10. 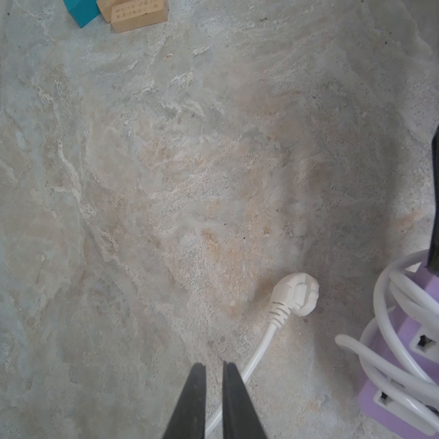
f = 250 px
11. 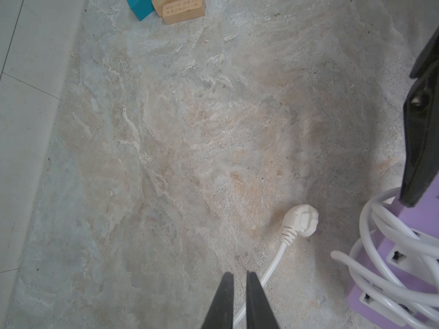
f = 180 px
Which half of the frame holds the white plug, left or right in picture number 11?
right

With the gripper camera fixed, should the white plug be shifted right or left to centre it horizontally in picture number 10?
left

